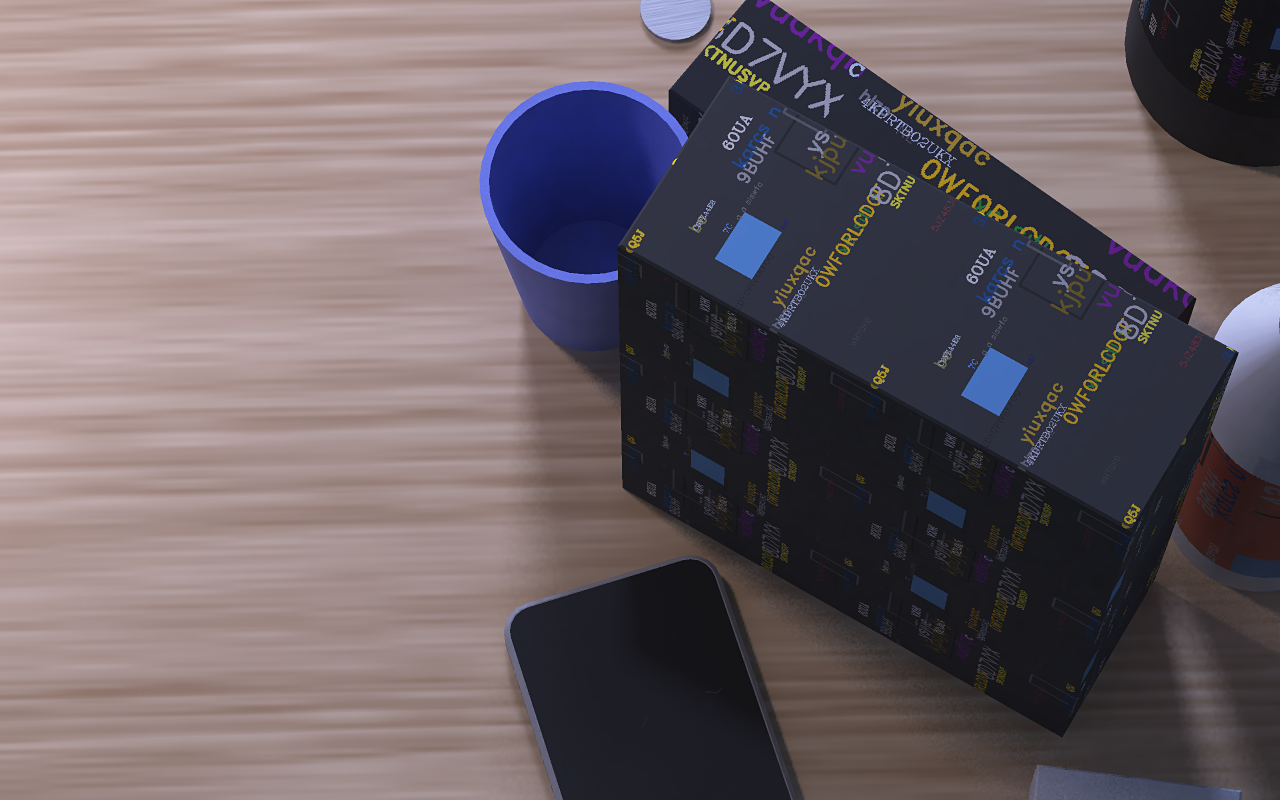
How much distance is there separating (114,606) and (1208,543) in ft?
1.162

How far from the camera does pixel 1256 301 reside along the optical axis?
1250mm

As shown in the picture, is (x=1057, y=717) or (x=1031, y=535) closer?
(x=1031, y=535)

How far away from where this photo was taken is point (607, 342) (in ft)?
4.502

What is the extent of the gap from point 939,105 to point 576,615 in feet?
0.725

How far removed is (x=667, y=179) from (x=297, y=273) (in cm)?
25.0

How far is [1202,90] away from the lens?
1.364 m

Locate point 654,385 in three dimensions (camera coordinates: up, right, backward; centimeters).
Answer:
(0.4, 0.4, -125.6)

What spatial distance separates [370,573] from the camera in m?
1.355

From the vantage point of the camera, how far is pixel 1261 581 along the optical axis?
1342 mm

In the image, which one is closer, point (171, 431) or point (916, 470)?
point (916, 470)

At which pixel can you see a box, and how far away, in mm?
(904,403), 1152 mm

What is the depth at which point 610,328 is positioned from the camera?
4.446 ft

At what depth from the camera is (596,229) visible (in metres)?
1.393

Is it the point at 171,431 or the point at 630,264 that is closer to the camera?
the point at 630,264

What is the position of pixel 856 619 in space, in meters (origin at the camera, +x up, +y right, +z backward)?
(-0.071, 0.070, -1.347)

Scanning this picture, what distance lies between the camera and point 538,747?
4.371 feet

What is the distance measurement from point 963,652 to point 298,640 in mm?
216
